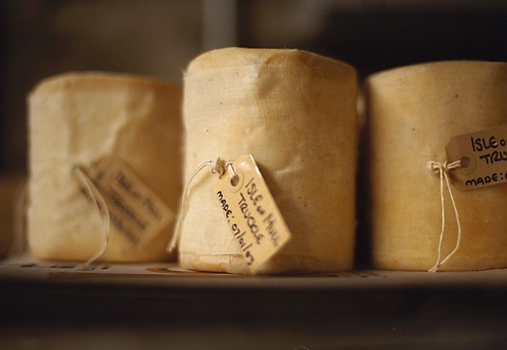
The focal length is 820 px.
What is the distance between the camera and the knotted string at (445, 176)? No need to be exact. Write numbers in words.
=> Forty-nine centimetres.
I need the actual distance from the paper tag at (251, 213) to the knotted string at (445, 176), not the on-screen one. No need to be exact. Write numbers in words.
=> Twelve centimetres.
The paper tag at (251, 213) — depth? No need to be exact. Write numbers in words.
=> Forty-six centimetres.
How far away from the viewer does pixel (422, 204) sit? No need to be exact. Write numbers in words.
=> Forty-nine centimetres.
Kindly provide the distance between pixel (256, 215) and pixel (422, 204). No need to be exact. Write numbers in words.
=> Eleven centimetres.
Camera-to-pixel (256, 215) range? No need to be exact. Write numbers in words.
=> Forty-six centimetres.
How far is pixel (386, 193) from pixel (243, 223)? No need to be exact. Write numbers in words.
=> Ten centimetres.
